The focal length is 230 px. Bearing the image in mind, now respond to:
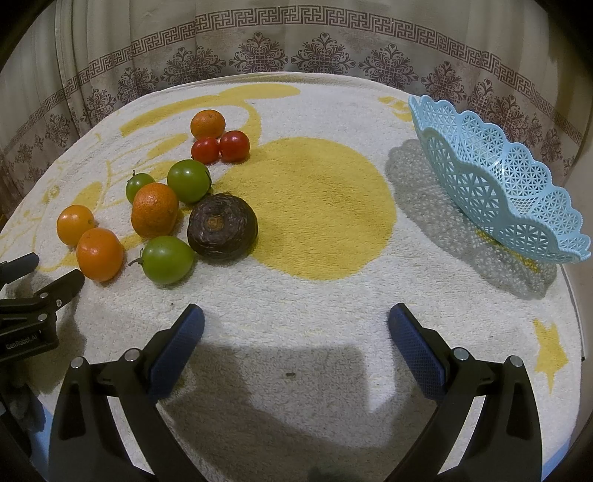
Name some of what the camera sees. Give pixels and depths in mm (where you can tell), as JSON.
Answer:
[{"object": "dark brown fruit", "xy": [221, 227], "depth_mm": 119}, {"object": "light blue lattice basket", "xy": [497, 182]}, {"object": "patterned curtain", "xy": [297, 56], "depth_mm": 392}]

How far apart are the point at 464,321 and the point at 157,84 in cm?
75.6

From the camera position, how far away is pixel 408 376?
87 mm

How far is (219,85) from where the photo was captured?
14.95 inches

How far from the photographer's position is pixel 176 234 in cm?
14.2

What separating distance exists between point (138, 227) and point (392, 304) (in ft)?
0.513

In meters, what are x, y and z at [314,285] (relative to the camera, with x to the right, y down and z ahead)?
(0.011, 0.023, 0.120)

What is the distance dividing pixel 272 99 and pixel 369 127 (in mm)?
158

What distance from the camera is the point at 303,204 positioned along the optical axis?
15.7 cm

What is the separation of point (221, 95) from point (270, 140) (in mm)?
206

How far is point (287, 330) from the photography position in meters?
0.106

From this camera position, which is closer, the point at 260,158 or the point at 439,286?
the point at 439,286

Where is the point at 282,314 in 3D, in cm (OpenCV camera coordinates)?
(-0.6, 3.6, 11.1)

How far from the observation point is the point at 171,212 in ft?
0.418

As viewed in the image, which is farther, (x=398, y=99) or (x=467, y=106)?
(x=467, y=106)

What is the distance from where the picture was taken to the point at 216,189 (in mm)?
171

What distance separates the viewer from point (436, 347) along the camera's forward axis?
6.5 centimetres

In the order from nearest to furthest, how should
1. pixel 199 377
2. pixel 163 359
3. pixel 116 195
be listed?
pixel 163 359
pixel 199 377
pixel 116 195
